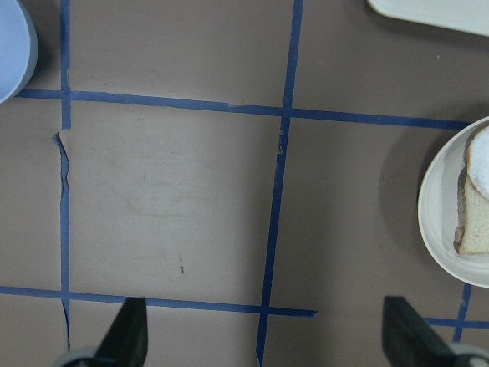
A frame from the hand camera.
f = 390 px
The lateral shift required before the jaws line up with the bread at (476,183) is 24.9 cm right.
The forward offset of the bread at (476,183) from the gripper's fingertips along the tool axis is 26.0 cm.
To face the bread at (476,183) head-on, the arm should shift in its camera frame up.
